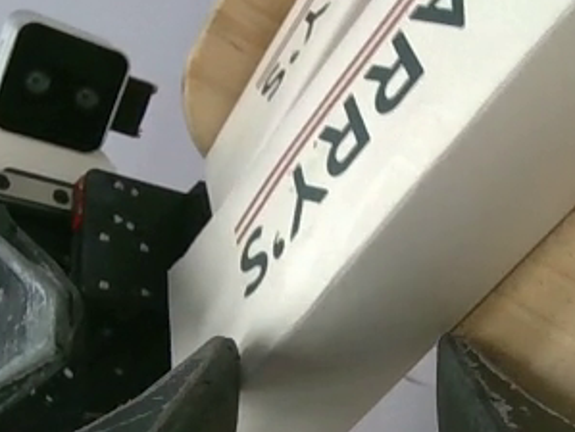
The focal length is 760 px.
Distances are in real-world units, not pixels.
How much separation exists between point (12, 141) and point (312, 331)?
0.17 m

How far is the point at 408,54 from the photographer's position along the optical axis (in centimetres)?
13.7

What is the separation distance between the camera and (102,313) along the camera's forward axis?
0.794 ft

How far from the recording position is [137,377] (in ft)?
0.81

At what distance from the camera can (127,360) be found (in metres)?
0.24

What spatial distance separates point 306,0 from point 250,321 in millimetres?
110

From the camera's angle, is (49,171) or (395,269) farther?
(49,171)

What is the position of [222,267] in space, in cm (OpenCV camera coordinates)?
(-1.5, 1.2, 17.7)

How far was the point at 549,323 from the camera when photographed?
127mm

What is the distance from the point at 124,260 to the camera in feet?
0.83

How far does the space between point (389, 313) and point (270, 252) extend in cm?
3.0

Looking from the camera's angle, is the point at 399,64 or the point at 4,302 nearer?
the point at 399,64

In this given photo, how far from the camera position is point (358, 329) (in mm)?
141

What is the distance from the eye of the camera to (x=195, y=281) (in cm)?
19.2

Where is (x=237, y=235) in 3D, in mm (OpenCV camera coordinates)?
(-11, 5, 177)

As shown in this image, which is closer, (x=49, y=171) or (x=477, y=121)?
(x=477, y=121)

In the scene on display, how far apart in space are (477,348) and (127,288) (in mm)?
139

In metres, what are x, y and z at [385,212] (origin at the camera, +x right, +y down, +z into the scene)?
(0.017, -0.001, 0.126)

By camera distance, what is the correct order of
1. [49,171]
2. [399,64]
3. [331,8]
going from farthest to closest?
[49,171] → [331,8] → [399,64]

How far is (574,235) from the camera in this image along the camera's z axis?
0.13m

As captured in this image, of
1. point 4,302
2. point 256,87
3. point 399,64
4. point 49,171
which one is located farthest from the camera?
point 49,171

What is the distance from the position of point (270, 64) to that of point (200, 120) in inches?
1.36

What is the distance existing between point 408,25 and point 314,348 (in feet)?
0.21
